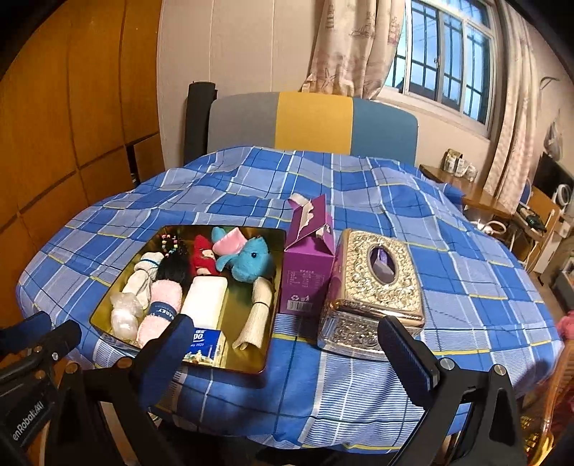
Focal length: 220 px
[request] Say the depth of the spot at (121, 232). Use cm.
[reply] 49.8 cm
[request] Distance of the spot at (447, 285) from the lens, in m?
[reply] 0.388 m
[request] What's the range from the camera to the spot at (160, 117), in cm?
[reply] 116.5 cm
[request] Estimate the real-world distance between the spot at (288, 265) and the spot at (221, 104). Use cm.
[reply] 112.6 cm
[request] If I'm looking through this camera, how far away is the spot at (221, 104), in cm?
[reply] 96.5 cm
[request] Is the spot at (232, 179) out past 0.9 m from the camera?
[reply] No
